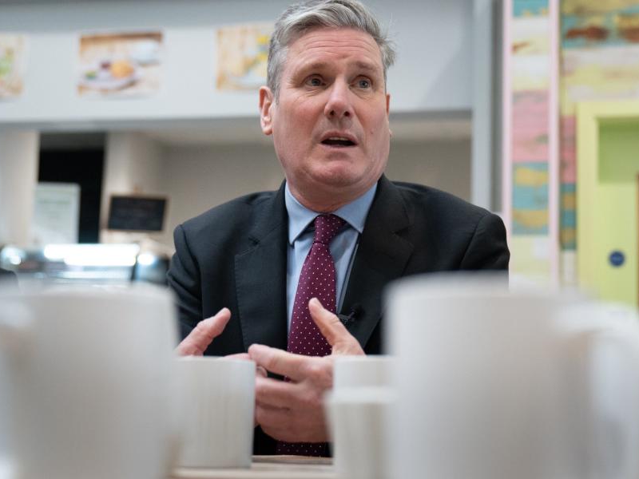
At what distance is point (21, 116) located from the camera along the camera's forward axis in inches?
196

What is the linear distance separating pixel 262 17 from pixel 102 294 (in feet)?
14.5

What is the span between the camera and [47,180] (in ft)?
28.1

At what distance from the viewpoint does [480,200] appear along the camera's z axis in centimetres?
435

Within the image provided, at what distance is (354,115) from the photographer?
1.76 metres

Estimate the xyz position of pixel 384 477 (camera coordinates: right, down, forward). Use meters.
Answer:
(0.04, 0.16, 0.62)

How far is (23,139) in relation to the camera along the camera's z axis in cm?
547

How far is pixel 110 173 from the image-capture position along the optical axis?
7.74 m

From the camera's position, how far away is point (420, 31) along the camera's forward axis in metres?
4.60

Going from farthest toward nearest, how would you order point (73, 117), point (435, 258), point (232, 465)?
1. point (73, 117)
2. point (435, 258)
3. point (232, 465)

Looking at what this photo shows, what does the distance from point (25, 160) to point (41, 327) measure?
17.2 ft

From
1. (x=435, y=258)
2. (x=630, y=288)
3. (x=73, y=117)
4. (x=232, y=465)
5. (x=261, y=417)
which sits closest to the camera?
(x=232, y=465)

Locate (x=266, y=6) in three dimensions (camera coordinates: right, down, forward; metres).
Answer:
(-0.27, -1.20, 4.77)

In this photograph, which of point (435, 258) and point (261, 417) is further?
point (435, 258)

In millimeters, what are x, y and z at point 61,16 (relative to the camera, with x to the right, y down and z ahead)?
(-1389, -1204, 5001)

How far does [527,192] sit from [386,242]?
2.38 meters

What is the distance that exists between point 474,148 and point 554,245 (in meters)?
0.75

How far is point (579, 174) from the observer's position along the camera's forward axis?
4161 mm

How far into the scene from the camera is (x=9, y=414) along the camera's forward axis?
53cm

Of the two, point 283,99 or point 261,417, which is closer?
point 261,417

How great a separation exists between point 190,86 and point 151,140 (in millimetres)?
3566

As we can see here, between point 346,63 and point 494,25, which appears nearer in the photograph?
point 346,63

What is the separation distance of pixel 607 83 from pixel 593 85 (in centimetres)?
6
